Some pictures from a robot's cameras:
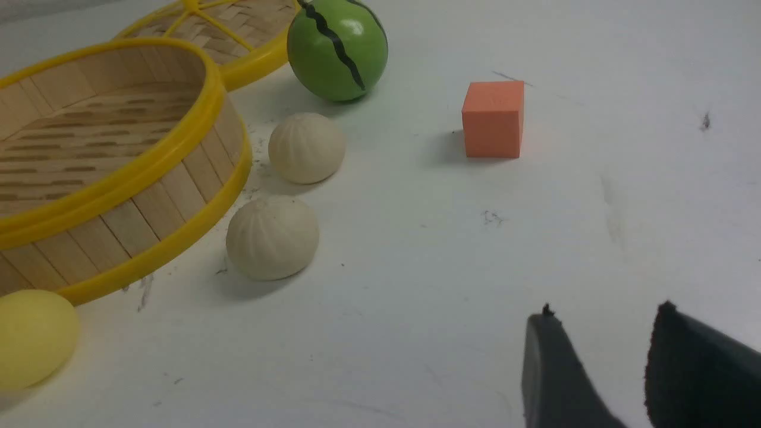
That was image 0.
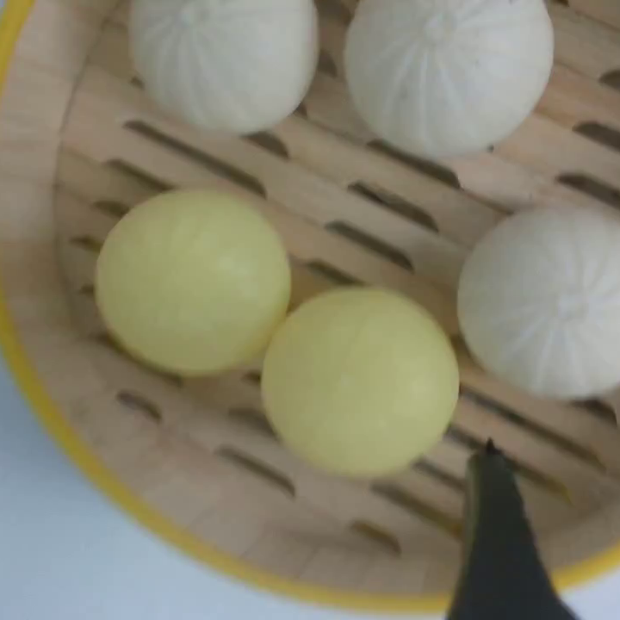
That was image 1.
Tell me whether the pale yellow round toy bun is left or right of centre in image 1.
left
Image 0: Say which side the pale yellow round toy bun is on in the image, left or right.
left
